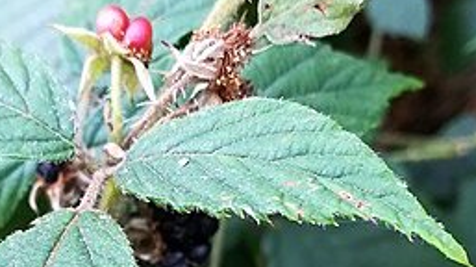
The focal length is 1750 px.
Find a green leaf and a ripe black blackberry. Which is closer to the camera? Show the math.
Green leaf: at (273, 169), depth ≈ 32.3 cm
Ripe black blackberry: at (184, 241), depth ≈ 37.4 cm
Depths: 32.3 < 37.4
Answer: green leaf
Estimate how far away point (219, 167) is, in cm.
32.6
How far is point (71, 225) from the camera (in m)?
0.34
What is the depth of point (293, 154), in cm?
32.3
